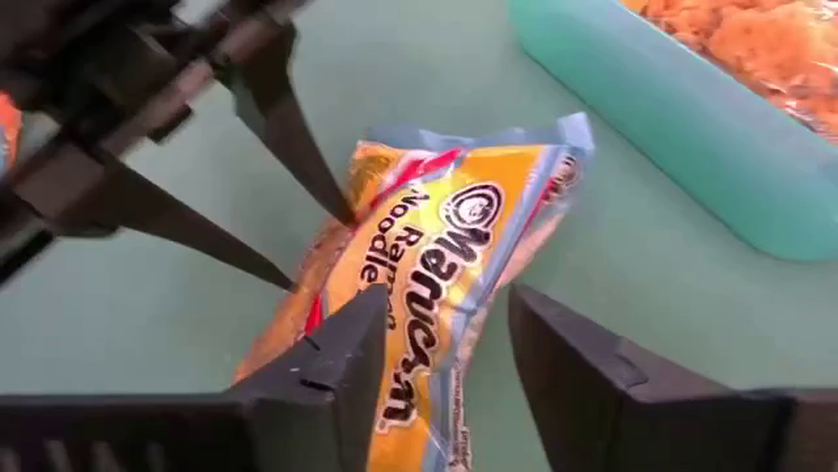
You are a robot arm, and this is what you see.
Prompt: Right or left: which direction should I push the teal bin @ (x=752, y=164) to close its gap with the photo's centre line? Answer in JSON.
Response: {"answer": "left"}

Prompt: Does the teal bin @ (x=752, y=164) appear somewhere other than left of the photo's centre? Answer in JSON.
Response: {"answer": "yes"}

